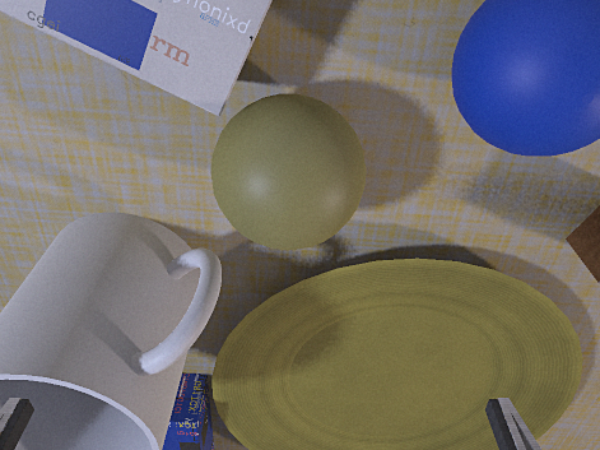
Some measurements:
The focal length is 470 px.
(1) How much distance separates the camera from the ball at 288,171 in inches? Answer in JSON.
Solution: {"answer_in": 6.7}
(2) Give the depth of the plate at 395,361 relative to the camera. Give it in inches. Answer in JSON.
Solution: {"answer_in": 12.6}
(3) Find out if the mug at 89,342 is farther than 4 inches from the camera
Answer in JSON.
Solution: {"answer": true}
(4) For the log: distance between the plate at 395,361 and the mug at 89,342 in inches? Answer in JSON.
Solution: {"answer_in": 8.1}
(5) Nearer to camera: the point at 427,386, or the point at 552,138? Answer in JSON.
Solution: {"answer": "point at 552,138"}
(6) The point at 375,200 further away than the point at 364,386? Answer in JSON.
Solution: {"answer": false}
(7) Give the 3D distance separating the point at 329,82 and the ball at 288,171. Give it in inches. Answer in JSON.
Solution: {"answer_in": 2.6}
